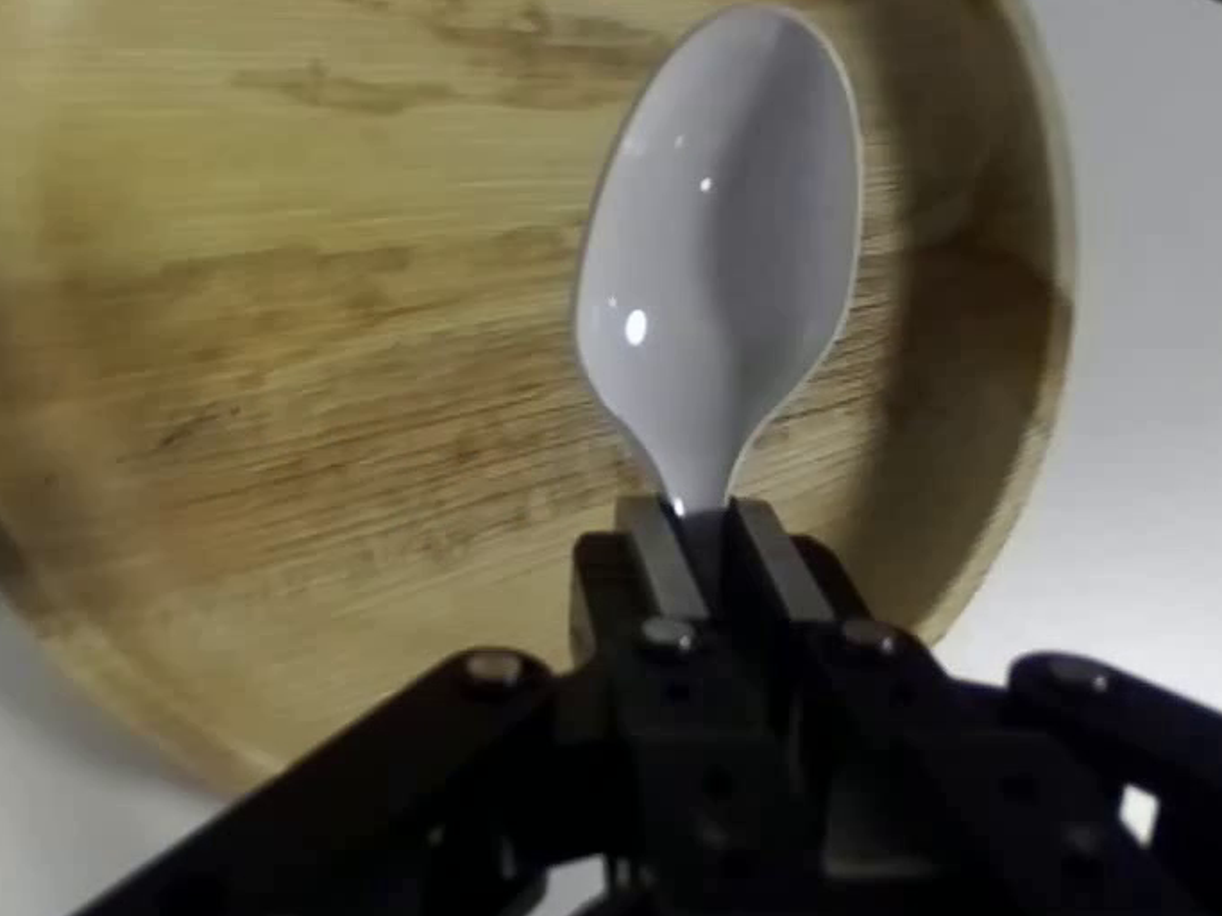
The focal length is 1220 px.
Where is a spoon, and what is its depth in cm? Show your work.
Pixel: (716, 271)
Edges: (587, 230), (850, 289)
Size in pixels = √((850 − 587)² + (289 − 230)²) = 270 px
Actual size ≈ 3.8 cm
Distance from the camera = focal length × actual size / size in pixels = 1220 × 3.8 / 270 = 17.2 cm
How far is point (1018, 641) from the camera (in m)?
0.30
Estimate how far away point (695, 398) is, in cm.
16.9
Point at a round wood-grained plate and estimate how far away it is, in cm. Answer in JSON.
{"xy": [271, 25], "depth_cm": 25.5}
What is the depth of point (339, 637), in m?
0.24
